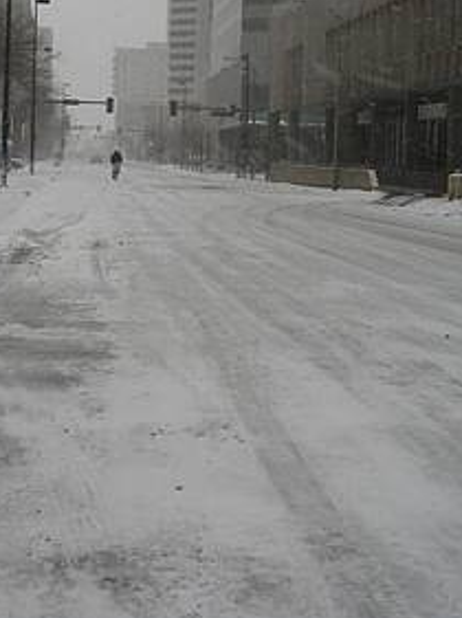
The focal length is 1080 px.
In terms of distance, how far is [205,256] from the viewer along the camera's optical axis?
1658cm

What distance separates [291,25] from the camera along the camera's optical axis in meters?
75.3

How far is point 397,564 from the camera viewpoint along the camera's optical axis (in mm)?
4301

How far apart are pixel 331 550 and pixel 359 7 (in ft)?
192

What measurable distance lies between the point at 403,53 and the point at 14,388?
48435mm

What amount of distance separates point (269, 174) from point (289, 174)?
9.44 m

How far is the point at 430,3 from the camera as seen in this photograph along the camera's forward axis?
49.4 m

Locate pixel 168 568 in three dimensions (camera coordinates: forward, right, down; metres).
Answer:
(4.13, -0.24, 0.96)

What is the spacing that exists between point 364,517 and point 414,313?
248 inches

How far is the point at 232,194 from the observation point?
1770 inches

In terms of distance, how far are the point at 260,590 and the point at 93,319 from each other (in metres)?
6.27

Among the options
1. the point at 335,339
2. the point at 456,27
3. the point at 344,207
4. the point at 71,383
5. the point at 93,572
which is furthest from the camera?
the point at 456,27

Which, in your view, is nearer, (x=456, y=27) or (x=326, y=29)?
(x=456, y=27)

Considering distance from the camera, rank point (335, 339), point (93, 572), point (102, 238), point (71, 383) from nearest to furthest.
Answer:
point (93, 572) → point (71, 383) → point (335, 339) → point (102, 238)

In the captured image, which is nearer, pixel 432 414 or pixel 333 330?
pixel 432 414

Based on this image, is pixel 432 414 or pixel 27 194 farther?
pixel 27 194

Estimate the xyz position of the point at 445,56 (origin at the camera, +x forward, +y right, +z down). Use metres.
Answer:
(47.76, 9.53, -11.21)

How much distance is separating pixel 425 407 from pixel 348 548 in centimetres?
258

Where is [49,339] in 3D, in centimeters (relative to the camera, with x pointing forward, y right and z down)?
(890, -149, 25)

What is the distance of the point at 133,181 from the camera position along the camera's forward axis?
63984 millimetres

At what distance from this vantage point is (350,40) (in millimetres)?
61683

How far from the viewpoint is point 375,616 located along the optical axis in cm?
380

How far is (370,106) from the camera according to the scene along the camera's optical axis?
60800 millimetres
